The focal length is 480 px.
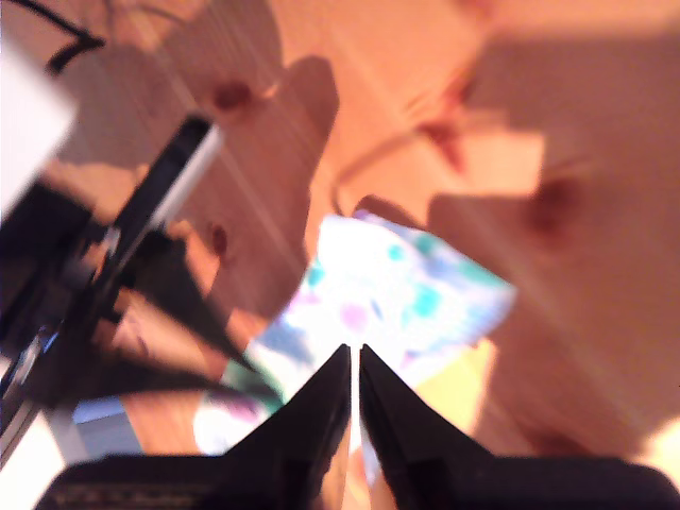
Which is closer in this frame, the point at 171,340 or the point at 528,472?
the point at 528,472

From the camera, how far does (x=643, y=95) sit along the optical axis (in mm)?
185

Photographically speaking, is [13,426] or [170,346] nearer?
[13,426]

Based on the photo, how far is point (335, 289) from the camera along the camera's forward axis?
23.0 centimetres

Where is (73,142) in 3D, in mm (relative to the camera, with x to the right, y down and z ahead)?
(-205, -85, 367)

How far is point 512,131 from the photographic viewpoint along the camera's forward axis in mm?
210

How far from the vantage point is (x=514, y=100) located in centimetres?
20.9

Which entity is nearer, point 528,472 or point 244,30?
point 528,472

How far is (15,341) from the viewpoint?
6.11 inches

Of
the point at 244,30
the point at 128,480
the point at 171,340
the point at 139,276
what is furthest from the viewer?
the point at 171,340

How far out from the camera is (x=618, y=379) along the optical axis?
194 mm

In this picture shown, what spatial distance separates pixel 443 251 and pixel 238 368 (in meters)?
0.102

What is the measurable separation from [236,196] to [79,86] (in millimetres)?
176

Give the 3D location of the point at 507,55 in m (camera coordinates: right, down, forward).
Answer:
(0.069, -0.086, 0.209)

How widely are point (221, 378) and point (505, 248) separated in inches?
5.24

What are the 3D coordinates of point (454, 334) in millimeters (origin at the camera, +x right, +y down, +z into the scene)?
(47, 34, 210)

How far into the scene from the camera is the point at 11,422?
169mm

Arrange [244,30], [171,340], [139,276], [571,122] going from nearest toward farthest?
[139,276] < [571,122] < [244,30] < [171,340]

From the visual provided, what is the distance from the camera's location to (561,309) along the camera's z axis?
0.203 metres

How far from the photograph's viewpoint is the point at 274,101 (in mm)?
273

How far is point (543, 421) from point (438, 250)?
0.086 m

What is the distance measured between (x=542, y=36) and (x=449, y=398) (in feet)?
0.540

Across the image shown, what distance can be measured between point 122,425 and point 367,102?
28.9cm
